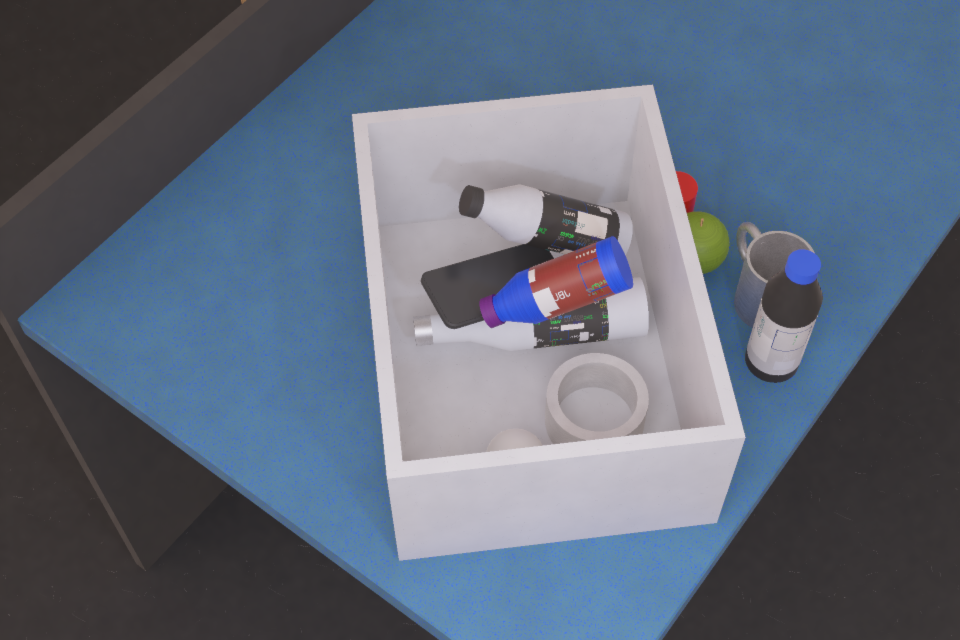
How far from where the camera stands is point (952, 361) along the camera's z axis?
6.955 feet

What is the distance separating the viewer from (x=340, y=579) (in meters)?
1.928

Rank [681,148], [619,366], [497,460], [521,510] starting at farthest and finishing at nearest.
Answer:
[681,148] → [619,366] → [521,510] → [497,460]

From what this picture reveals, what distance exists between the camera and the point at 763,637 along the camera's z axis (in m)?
1.877

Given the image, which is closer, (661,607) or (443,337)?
(661,607)

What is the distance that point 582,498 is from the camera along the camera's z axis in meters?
1.181

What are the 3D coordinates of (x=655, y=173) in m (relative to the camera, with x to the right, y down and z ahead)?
(0.170, -0.142, 1.302)

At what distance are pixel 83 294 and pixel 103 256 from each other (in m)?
0.051

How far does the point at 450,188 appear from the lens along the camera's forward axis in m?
1.412

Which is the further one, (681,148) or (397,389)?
(681,148)

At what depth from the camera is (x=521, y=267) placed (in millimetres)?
1327

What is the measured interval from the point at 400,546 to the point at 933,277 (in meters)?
1.313

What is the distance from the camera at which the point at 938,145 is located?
4.962 feet

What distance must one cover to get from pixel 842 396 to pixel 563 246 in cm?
92.5

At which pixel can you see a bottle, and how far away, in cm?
(560,285), 122.3 cm

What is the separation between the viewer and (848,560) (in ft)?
6.359

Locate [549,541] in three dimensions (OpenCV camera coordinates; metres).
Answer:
(0.065, 0.206, 1.250)

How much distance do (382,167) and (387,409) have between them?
1.079 feet
